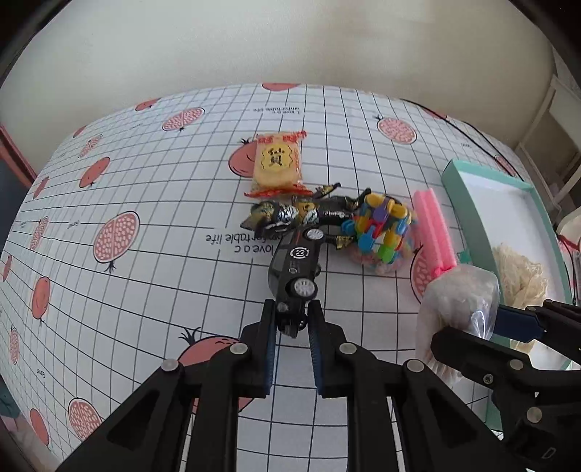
Compute the depth of the point at [217, 413] in camera coordinates. Use cm. Just the number.
4.8
Compute the depth of the point at [272, 338] in camera coordinates. Use cm. Just the number.
9.2
Compute the depth of the point at [118, 347] in camera coordinates. Use cm. Just the number.
13.8
